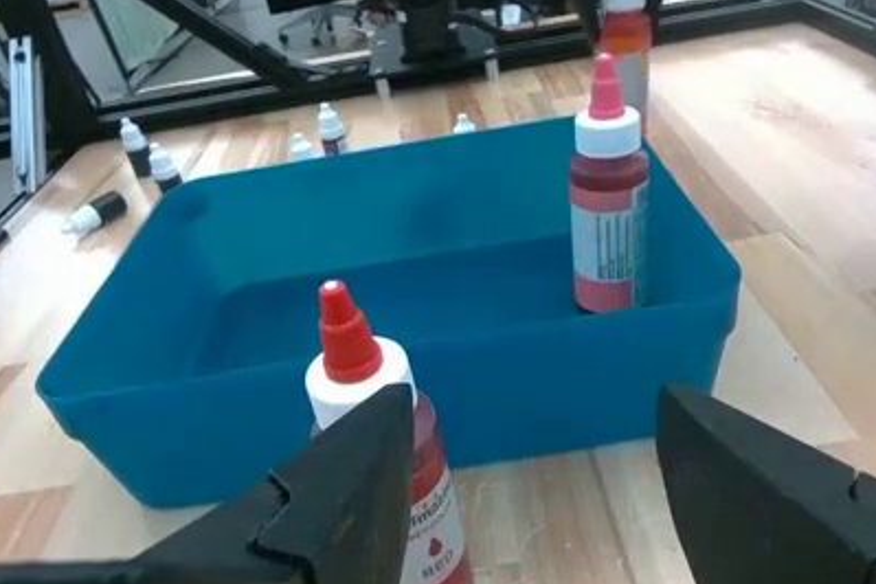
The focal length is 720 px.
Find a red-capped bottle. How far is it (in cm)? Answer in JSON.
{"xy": [361, 363], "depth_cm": 17.3}
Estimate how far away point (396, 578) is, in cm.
9.1
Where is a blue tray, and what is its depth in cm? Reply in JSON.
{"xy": [429, 218], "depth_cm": 41.2}
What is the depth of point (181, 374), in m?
0.354
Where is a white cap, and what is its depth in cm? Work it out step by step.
Position in the image: (330, 396)
Edges: (310, 396), (408, 364)
Apparent span = √((408 − 310)² + (396 − 364)²) = 103 px
Real span ≈ 2.5 cm
Distance from the camera = focal length × real span / apparent span = 720 × 2.5 / 103 = 17.5 cm
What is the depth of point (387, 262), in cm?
42.2
